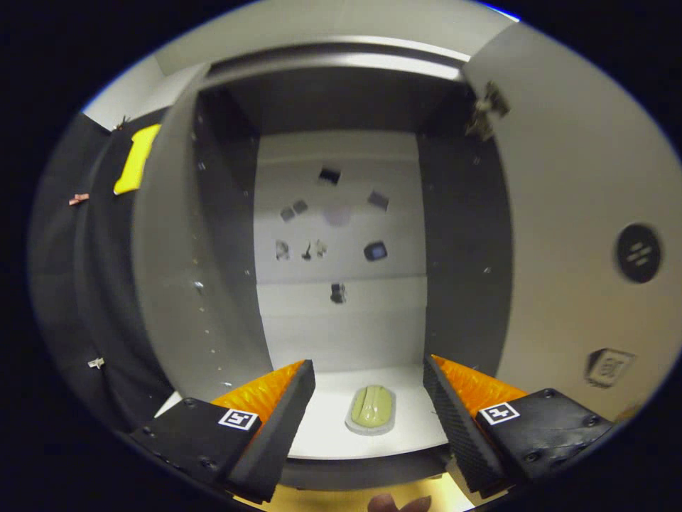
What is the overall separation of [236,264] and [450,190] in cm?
36.4

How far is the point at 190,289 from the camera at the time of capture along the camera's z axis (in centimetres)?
21.6

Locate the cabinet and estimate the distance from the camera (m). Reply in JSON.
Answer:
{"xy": [341, 214], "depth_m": 0.451}

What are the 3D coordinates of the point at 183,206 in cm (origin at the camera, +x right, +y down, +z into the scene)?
(-17.4, -6.3, 20.8)

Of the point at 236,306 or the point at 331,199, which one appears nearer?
the point at 236,306

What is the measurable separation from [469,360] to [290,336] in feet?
1.096

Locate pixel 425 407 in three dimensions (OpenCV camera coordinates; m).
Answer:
(0.124, 0.272, 0.274)

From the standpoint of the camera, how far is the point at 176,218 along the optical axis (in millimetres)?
197

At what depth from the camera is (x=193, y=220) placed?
0.232 meters

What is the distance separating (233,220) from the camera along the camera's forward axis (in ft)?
1.142

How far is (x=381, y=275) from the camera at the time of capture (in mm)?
452

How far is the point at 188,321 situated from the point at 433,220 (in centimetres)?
41.4

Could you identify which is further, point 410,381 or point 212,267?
point 410,381

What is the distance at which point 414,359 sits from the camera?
1.461ft

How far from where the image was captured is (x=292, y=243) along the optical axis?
1.468 feet

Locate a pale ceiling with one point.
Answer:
(334,28)

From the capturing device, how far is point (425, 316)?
448mm

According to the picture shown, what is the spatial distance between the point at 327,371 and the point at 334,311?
0.156 m

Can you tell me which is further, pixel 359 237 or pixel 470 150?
pixel 359 237
